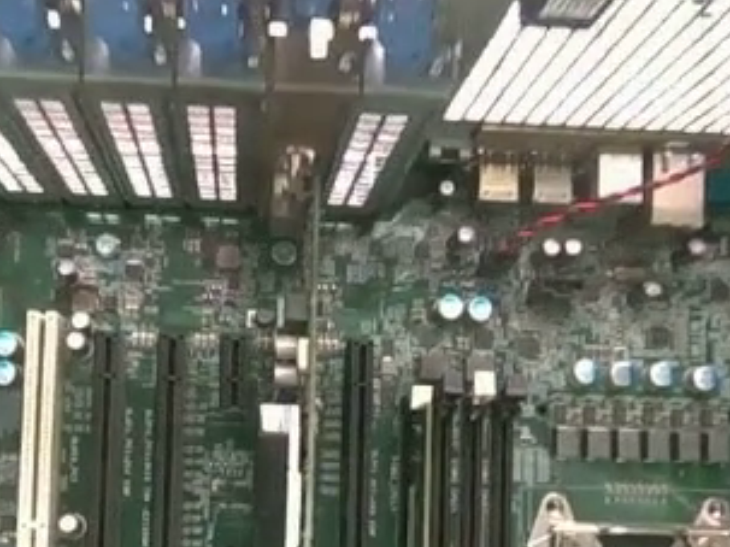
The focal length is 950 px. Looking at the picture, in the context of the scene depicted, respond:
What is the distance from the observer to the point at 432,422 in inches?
11.16

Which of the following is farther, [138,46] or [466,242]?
[466,242]

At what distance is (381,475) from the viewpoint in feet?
1.011

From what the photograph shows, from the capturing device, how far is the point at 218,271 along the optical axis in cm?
31.5

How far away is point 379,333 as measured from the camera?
1.044 feet

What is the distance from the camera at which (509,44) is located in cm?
24.4

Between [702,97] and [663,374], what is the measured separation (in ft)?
0.303

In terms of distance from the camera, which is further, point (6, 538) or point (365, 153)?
point (6, 538)

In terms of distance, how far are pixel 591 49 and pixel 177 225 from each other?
0.467ft

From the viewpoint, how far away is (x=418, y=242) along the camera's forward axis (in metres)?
0.326

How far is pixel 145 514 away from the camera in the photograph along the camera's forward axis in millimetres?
296

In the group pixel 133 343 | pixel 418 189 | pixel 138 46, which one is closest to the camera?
pixel 138 46

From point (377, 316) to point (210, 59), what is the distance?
12.8 centimetres

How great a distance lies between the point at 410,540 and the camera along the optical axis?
0.981 feet

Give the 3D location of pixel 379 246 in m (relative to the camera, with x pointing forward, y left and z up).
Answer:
(0.324, -0.004, 0.008)

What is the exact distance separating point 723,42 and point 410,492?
0.158 m

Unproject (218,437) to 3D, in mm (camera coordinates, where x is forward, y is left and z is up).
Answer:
(304, 48, -53)

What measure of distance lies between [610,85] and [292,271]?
0.114 metres

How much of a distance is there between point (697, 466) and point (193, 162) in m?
0.195

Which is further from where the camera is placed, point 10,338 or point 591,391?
point 591,391

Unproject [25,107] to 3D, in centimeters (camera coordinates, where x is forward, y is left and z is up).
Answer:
(22.6, 8.1, 3.9)

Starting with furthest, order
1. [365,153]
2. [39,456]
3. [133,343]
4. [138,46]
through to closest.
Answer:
[133,343] → [39,456] → [365,153] → [138,46]

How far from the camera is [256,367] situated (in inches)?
12.19
